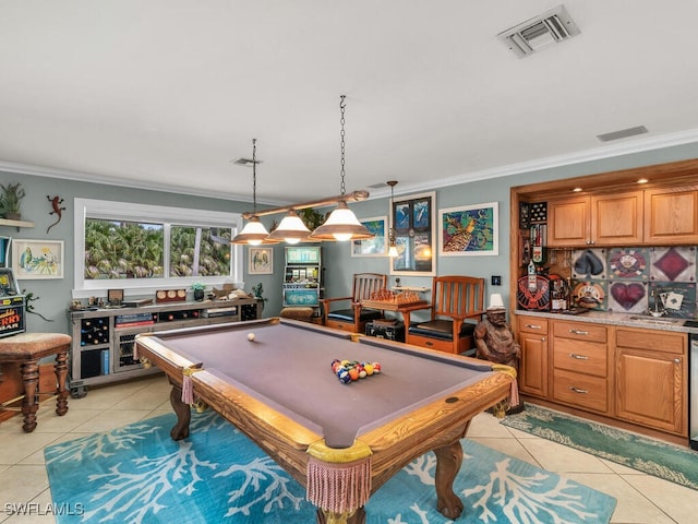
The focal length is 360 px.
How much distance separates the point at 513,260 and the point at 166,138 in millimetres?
3602

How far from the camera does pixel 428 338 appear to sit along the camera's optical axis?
4.05 m

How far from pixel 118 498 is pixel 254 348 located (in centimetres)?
119

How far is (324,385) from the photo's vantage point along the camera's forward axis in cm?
196

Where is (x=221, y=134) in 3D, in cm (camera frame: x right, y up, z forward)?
(-103, 103, 295)

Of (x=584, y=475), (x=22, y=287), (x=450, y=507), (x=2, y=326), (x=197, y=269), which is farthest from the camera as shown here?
(x=197, y=269)

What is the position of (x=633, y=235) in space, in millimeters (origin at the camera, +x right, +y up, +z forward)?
(2675, 252, 3424)

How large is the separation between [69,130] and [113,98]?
0.89 meters

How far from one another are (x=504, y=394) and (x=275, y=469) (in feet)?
5.54

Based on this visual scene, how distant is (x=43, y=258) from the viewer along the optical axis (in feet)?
13.4

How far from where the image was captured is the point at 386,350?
2.67 m

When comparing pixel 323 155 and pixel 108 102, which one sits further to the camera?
pixel 323 155

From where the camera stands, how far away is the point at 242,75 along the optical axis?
2014mm

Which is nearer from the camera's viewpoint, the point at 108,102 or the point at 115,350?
the point at 108,102

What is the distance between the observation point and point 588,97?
2283mm

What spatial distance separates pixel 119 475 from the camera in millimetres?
2508

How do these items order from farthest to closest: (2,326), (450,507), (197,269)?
(197,269)
(2,326)
(450,507)

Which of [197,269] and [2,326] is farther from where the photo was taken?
[197,269]

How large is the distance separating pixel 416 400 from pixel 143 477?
2.04m

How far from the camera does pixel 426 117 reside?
2.61 meters

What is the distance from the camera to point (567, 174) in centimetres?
360

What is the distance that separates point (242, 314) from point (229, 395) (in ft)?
12.1

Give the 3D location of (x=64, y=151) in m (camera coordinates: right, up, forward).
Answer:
(-2.63, 1.03, 3.37)
